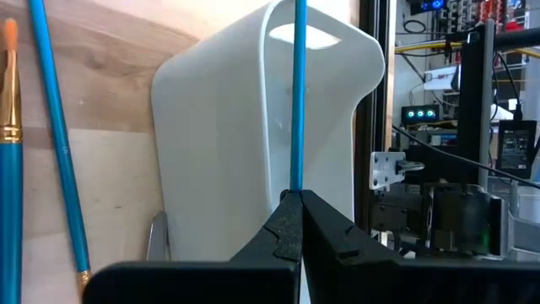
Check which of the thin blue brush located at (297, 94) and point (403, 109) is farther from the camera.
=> Point (403, 109)
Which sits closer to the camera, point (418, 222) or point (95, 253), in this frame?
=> Point (95, 253)
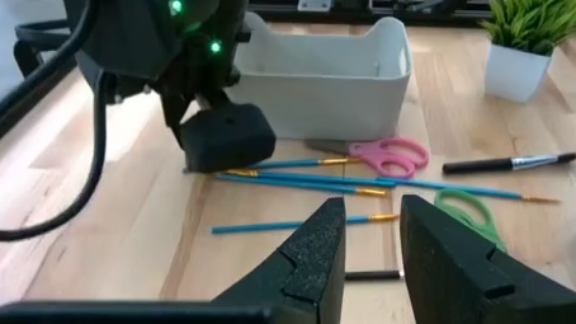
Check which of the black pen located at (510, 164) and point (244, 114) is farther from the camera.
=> The black pen located at (510, 164)
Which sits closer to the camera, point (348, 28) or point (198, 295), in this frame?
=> Point (198, 295)
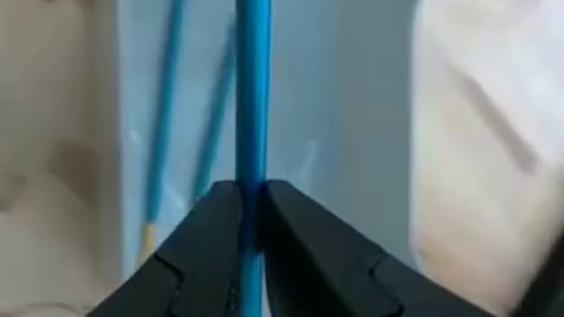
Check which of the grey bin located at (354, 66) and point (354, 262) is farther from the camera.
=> The grey bin located at (354, 66)
